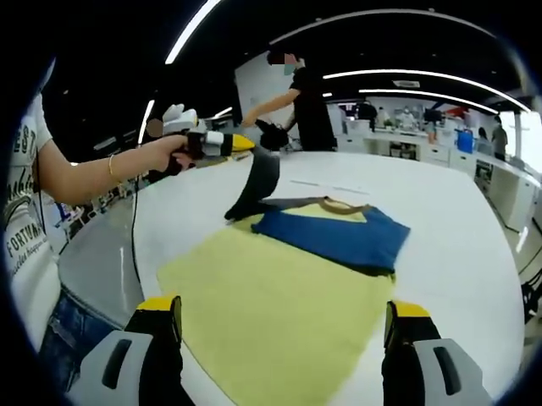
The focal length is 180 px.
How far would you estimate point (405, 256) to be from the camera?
23.2cm

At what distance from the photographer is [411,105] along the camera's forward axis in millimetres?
3421

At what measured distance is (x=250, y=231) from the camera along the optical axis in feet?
1.260

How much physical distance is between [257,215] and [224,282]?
0.213 m

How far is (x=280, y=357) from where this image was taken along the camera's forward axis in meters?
0.150

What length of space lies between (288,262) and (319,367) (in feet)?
0.566

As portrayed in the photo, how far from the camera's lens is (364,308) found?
0.596ft

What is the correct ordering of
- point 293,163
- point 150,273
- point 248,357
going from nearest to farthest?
point 248,357, point 150,273, point 293,163

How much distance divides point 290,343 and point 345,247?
17.9 cm

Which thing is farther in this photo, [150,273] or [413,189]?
[413,189]

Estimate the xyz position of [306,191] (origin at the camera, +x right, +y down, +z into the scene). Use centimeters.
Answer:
(8.1, -7.4, 53.2)

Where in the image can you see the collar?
(343, 204)

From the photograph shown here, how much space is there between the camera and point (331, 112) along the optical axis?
227.7 centimetres

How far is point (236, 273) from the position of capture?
0.279m

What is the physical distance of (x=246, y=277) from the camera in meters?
0.270

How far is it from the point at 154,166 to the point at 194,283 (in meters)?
0.215

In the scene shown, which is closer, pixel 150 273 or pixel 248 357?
pixel 248 357

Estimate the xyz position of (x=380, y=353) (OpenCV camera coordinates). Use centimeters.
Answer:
(10.7, 14.6, 12.5)

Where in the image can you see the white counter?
(474, 245)
